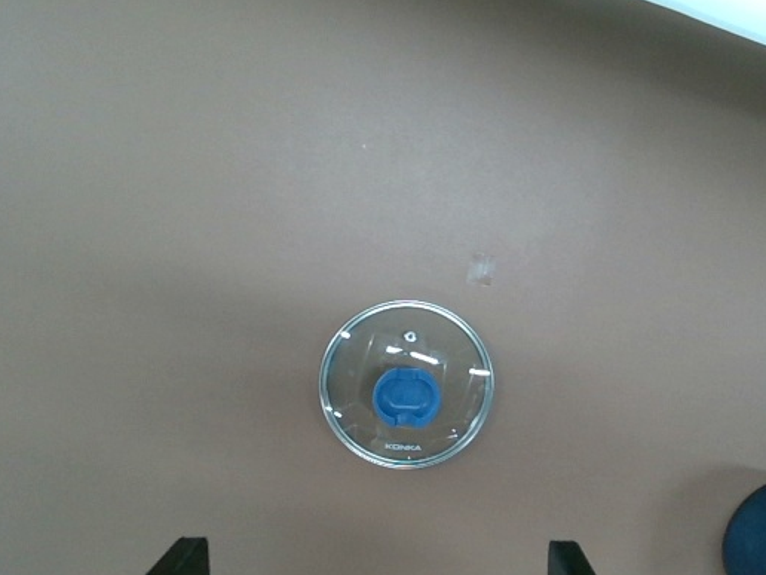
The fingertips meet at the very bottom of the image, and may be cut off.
Operator: how far away is the blue knob from the camera in this shot
Robot: 52.9 cm.
